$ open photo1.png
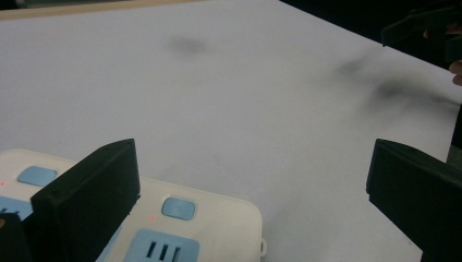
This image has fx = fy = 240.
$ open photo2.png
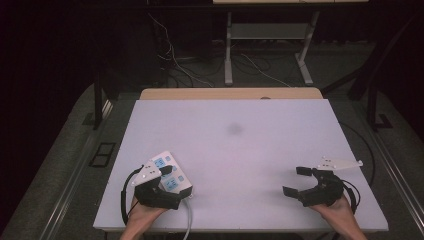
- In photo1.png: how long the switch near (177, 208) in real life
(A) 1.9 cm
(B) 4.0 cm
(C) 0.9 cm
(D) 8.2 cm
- (A)
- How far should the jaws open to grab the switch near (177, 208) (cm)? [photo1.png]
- 1.1 cm
